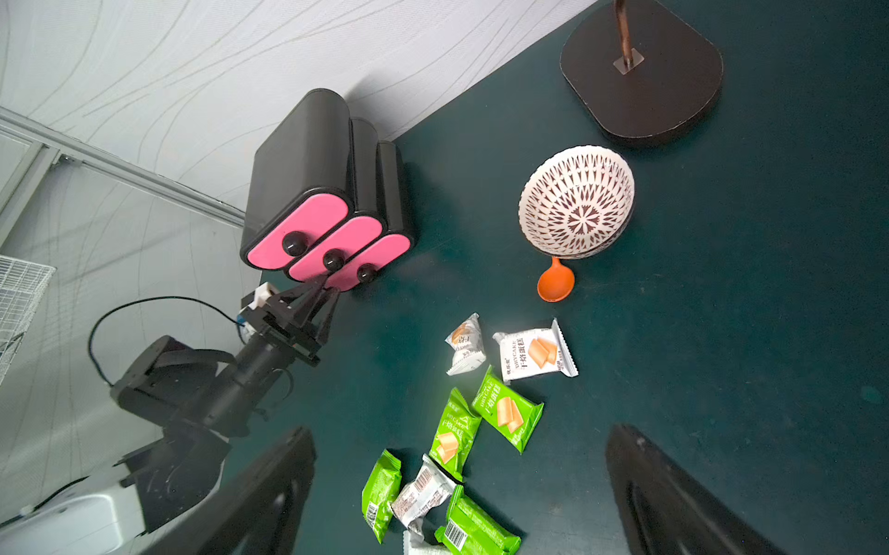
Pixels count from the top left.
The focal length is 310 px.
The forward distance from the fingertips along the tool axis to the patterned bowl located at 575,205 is eleven inches.
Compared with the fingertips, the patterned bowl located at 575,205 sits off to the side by five inches right.
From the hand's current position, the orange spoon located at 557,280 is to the right.
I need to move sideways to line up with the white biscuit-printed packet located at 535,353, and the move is three inches right.
